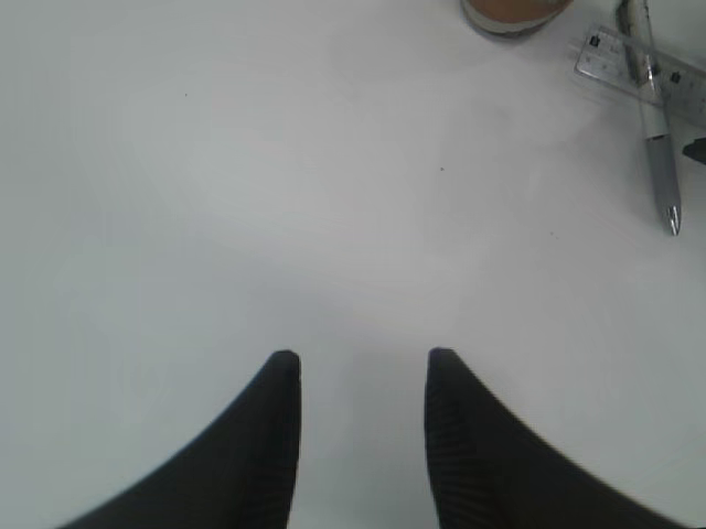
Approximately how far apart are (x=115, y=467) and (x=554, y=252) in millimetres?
265

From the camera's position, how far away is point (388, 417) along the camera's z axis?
0.30 metres

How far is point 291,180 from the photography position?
0.30 meters

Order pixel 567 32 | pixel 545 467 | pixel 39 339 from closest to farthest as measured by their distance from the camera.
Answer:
pixel 545 467 < pixel 39 339 < pixel 567 32

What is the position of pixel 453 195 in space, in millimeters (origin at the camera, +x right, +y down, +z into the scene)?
(56, -29, 303)

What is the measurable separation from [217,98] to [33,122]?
9.7cm

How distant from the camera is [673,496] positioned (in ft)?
1.01

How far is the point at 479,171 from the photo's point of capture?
0.30 metres

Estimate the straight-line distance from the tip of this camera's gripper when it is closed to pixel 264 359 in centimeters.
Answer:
18.4

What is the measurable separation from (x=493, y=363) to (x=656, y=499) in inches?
4.75

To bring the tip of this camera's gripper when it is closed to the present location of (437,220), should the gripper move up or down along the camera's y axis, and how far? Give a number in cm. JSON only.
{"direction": "up", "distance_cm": 4.6}

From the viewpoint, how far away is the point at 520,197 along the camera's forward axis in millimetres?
306

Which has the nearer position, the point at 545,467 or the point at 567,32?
the point at 545,467

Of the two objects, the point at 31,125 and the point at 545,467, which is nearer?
the point at 545,467

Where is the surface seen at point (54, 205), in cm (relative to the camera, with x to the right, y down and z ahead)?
(-15.8, -2.2, 28.9)

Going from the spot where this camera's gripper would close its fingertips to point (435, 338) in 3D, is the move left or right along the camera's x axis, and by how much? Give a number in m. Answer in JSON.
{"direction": "right", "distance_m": 0.043}

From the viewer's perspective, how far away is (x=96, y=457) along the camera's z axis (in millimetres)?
288

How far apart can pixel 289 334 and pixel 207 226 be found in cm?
7.4

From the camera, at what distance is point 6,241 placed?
0.29 meters

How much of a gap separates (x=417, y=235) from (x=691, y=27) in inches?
7.84

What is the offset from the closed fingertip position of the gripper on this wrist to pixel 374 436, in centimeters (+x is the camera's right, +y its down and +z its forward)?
(0.9, 7.2, 17.7)

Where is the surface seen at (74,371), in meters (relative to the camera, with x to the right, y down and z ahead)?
(-0.147, 0.066, 0.288)

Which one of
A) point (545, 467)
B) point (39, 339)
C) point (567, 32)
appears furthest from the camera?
point (567, 32)

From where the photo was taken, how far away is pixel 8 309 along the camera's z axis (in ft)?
0.94

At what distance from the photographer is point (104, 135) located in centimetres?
29.2

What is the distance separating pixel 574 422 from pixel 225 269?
0.691ft

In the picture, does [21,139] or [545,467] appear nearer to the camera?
[545,467]
